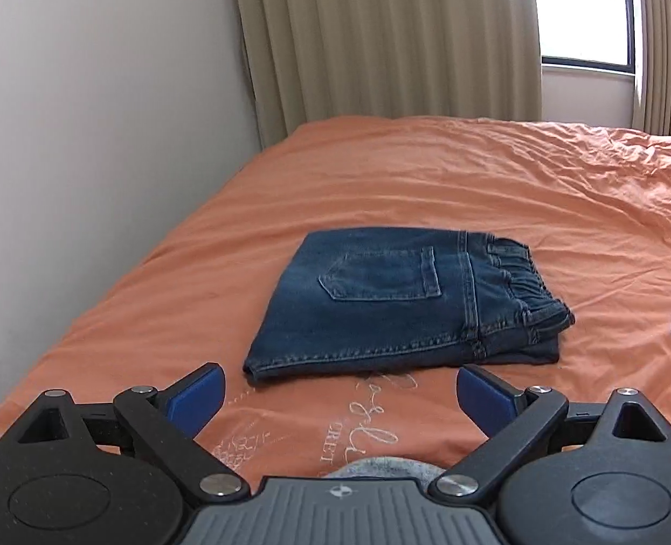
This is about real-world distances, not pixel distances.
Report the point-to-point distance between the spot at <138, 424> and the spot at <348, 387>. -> 29.8 centimeters.
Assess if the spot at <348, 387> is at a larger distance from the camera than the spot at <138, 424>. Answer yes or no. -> Yes.
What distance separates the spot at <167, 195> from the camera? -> 127.0 centimeters.
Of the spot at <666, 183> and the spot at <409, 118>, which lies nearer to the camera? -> The spot at <666, 183>.
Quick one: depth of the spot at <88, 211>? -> 93.1 centimeters.
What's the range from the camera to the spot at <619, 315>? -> 39.0 centimeters.
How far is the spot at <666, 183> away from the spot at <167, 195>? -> 146.2 centimeters.
